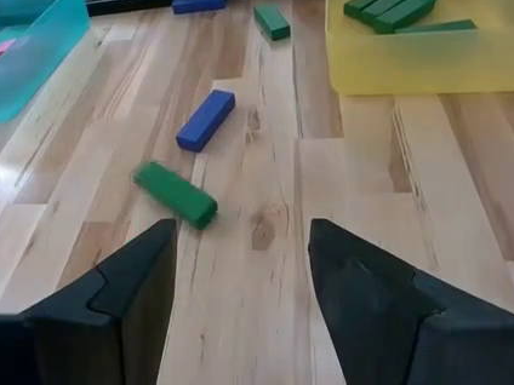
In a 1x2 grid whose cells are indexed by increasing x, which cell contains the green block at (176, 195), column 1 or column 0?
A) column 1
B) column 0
B)
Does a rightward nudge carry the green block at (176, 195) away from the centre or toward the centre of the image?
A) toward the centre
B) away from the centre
A)
